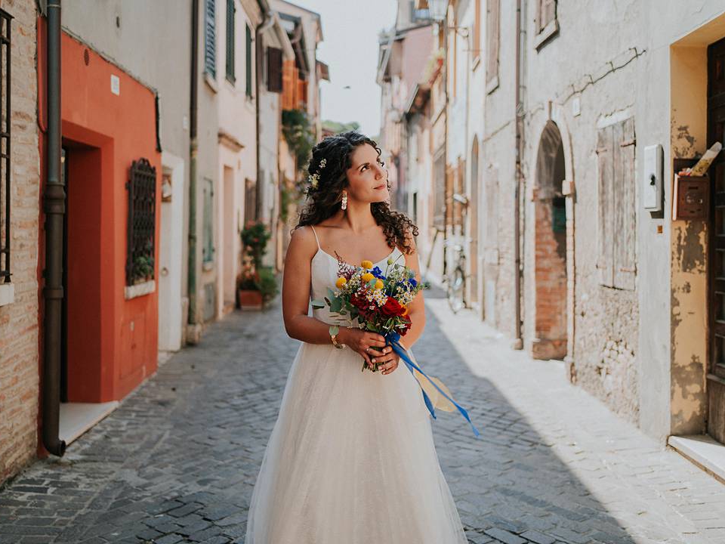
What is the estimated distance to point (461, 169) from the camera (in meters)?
17.3

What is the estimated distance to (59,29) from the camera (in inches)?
214

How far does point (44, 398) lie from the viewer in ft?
18.3

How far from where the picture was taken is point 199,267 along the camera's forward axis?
1180cm

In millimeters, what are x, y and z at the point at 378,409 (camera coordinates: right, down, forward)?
(62, 524, 3172)

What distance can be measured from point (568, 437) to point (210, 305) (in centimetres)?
818

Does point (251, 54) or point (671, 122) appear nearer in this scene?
point (671, 122)

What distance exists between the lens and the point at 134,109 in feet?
25.9

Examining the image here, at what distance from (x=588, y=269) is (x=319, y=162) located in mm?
5367

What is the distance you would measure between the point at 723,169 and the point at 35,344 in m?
4.83

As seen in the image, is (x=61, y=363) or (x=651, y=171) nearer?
(x=651, y=171)

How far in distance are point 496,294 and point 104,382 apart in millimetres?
7088

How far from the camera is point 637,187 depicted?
258 inches

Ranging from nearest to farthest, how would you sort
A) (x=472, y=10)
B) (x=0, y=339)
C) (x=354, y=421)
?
(x=354, y=421), (x=0, y=339), (x=472, y=10)

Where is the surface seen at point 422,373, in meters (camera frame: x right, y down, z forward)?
(0.23, 0.39, 3.20)

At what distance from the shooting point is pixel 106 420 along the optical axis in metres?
6.81

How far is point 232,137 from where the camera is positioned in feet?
47.4

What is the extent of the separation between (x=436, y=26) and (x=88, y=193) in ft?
55.0

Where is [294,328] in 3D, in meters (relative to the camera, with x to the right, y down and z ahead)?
(-0.26, 0.22, 3.18)

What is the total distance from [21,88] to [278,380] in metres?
4.49

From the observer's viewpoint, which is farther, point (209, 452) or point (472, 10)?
point (472, 10)

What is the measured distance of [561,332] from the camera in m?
10.2

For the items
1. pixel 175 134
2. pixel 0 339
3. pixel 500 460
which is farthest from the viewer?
pixel 175 134
